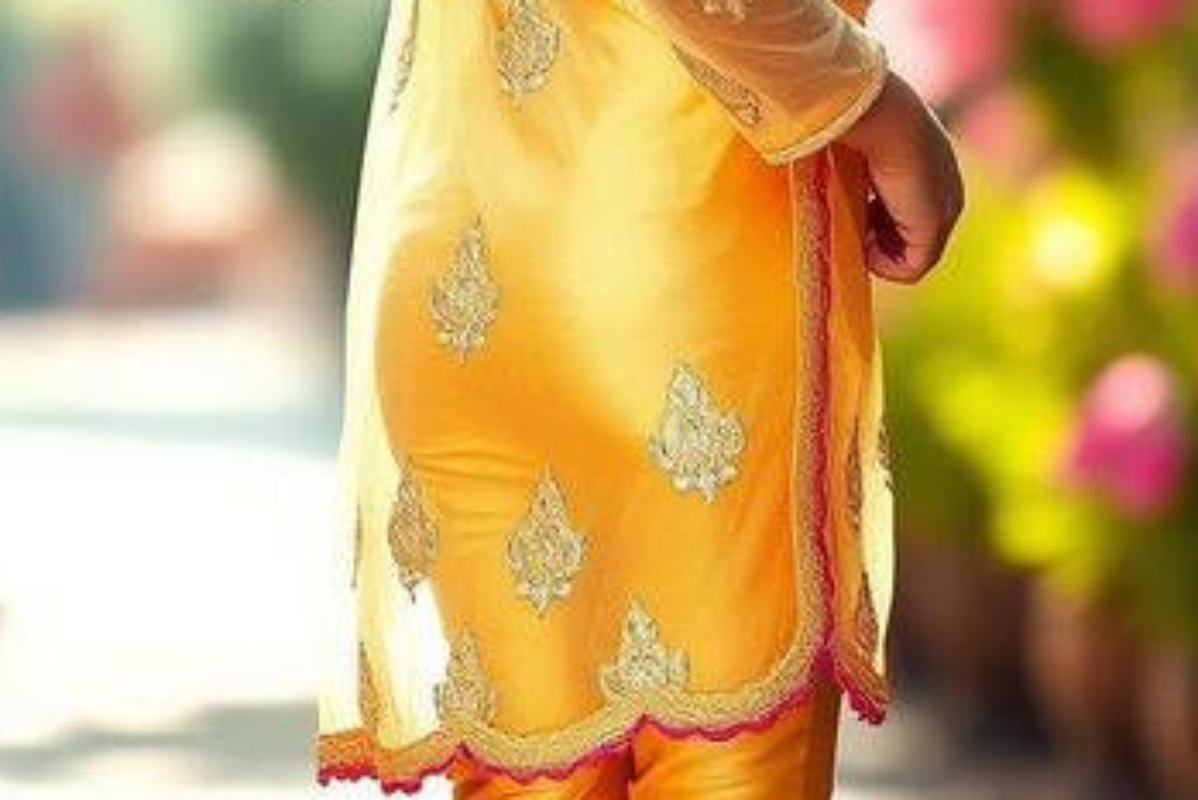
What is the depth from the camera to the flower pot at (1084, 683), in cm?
829.7
